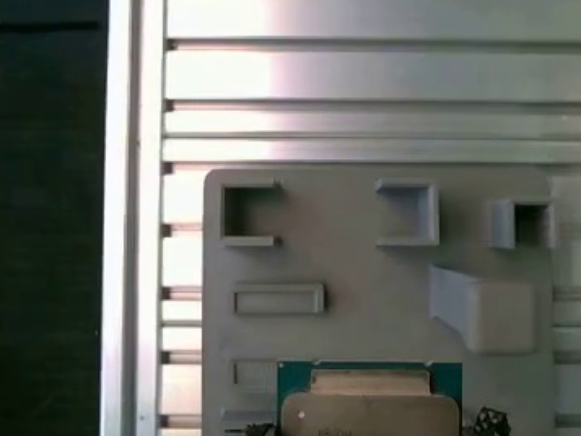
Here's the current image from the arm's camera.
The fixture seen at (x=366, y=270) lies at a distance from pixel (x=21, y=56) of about 111 centimetres.
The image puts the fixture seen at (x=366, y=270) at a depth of 40 centimetres.
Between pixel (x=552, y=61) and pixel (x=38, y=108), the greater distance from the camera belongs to pixel (x=38, y=108).
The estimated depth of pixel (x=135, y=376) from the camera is 42 centimetres.
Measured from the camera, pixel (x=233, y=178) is 37 centimetres away.
